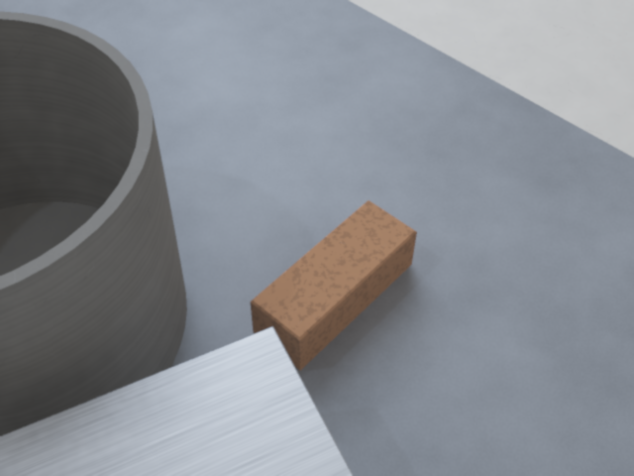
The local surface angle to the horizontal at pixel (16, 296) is 90 degrees.
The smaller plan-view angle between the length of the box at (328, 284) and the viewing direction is 42 degrees.
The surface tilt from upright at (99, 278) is 0 degrees.
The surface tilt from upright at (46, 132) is 1 degree.
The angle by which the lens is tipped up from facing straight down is 39 degrees.
